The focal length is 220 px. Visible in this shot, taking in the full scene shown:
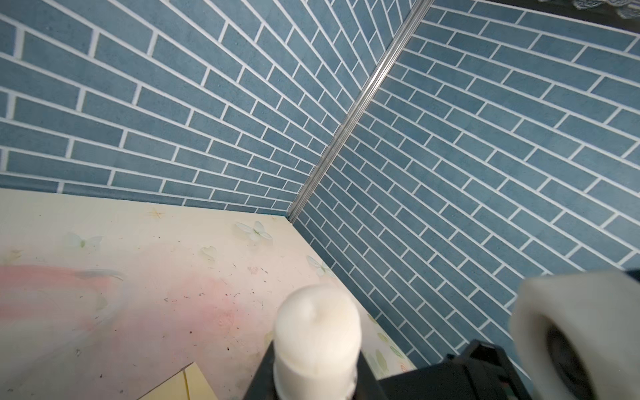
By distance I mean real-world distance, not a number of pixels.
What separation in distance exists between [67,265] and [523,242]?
879 mm

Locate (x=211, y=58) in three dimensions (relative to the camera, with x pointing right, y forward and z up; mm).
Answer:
(-190, 426, 285)

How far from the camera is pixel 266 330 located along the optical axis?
0.415 m

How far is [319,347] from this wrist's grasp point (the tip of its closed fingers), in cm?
3.7

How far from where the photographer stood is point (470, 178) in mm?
603

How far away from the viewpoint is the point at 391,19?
655mm

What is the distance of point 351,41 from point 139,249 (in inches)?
26.97

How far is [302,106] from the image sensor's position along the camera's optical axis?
0.636m

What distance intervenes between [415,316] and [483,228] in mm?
296

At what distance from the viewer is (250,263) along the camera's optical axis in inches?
20.95

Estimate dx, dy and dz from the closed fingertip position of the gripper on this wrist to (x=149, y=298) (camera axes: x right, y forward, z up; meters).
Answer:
(-0.242, 0.242, -0.061)

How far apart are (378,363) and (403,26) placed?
35.53 inches

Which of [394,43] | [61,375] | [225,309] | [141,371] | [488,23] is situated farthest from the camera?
[394,43]

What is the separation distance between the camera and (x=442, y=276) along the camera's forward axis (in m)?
0.630

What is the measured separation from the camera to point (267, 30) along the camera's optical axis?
0.459 m

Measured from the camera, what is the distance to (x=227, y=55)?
0.439 meters

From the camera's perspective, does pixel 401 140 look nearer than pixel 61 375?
No

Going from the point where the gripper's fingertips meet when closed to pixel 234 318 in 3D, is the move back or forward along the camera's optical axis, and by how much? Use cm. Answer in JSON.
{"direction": "forward", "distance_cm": 30.1}

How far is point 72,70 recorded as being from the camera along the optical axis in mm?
324

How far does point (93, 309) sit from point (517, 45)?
3.236 ft

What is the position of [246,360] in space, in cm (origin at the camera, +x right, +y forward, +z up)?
(-10.0, 34.9, -20.6)

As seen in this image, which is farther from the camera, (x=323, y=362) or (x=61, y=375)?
(x=61, y=375)

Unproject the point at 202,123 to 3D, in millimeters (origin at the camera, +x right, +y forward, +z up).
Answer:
(-237, 485, 193)

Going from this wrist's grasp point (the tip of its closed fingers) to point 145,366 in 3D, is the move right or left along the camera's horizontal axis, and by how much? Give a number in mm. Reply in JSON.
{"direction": "left", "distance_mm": 200}

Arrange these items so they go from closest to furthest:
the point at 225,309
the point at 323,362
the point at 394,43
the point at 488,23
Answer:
1. the point at 323,362
2. the point at 225,309
3. the point at 488,23
4. the point at 394,43

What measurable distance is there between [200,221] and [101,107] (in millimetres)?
261

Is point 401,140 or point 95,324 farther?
point 401,140
